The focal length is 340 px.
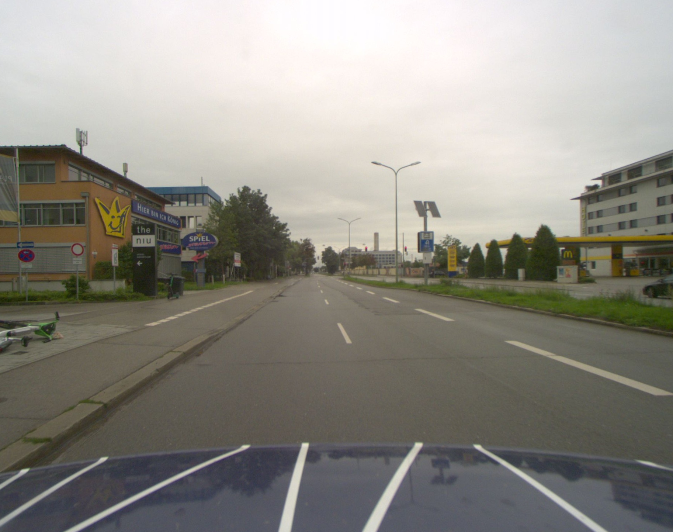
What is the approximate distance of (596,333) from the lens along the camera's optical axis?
8.44m

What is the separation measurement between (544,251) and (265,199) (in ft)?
118

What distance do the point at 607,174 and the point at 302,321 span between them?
243 feet

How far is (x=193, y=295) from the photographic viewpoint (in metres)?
19.2

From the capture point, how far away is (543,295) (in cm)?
1342

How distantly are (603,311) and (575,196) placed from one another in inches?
2816

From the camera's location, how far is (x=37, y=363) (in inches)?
201

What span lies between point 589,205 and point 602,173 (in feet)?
18.8

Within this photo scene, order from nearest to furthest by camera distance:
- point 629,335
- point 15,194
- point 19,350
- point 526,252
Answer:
point 19,350, point 629,335, point 15,194, point 526,252

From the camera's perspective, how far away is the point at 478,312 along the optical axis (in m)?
12.6

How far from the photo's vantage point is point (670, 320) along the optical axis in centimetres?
821

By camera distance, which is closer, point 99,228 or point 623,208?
point 99,228

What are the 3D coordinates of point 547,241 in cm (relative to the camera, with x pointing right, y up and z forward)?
(2259, 258, 3908)

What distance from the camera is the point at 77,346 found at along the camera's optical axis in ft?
20.6

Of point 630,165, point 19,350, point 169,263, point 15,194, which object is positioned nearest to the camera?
point 19,350

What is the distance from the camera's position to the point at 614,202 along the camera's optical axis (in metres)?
62.0

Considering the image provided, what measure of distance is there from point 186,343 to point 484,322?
324 inches

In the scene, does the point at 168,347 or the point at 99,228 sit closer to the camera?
the point at 168,347

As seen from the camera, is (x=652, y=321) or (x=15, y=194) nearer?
(x=652, y=321)

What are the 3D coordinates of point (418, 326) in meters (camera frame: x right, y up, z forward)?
(2.24, -1.73, 9.74)

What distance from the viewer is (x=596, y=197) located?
2588 inches

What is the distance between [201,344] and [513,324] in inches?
327

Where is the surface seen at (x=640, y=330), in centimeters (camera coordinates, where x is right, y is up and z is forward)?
(661, -144, 804)
